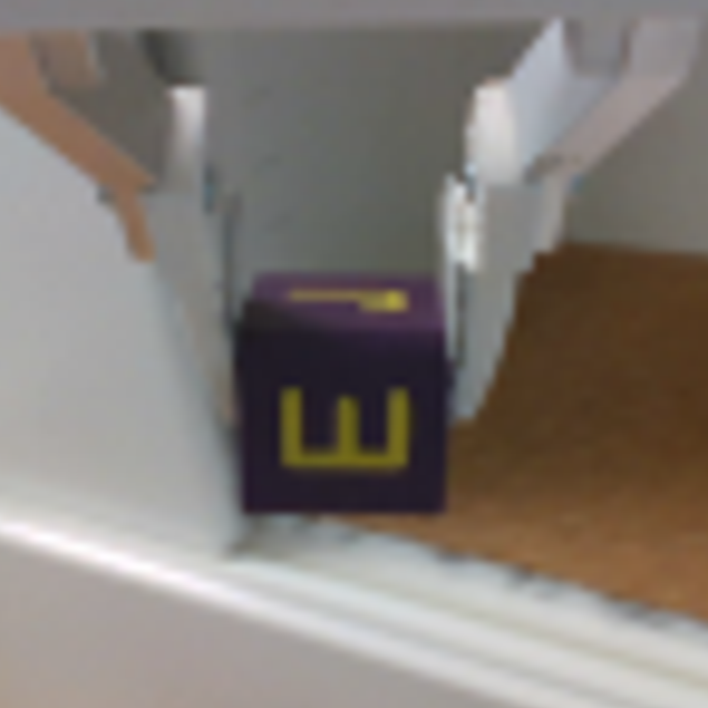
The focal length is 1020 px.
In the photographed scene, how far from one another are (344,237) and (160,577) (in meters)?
0.148

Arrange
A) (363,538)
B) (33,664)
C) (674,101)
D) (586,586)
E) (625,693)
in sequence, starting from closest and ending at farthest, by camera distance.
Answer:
1. (625,693)
2. (586,586)
3. (363,538)
4. (33,664)
5. (674,101)

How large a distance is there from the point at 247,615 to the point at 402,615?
0.057 metres

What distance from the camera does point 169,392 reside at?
1.152 feet

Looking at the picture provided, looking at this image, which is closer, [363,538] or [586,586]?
[586,586]

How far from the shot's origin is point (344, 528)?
0.385 meters

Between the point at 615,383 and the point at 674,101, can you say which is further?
the point at 674,101

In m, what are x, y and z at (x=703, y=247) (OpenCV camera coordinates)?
(0.194, -0.060, 0.566)

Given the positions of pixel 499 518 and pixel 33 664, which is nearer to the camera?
pixel 499 518

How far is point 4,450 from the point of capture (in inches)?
15.94

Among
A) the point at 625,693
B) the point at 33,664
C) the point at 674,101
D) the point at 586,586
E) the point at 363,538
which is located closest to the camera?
the point at 625,693

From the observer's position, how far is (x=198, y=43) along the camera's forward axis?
313mm

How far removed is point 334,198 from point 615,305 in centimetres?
19.3

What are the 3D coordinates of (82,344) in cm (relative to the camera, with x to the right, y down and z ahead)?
(-9.4, -0.3, 35.7)

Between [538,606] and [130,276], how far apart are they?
17.4 cm

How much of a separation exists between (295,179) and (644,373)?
0.628 feet

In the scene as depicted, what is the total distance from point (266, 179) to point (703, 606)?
0.676 ft

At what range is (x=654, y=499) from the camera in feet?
1.252

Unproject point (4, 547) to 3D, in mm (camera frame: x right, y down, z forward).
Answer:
(-138, 77, 411)

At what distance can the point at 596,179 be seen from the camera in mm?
570

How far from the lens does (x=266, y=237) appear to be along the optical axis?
0.366 m

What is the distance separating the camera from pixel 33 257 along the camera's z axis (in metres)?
0.345

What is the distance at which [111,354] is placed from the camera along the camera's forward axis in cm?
35.4
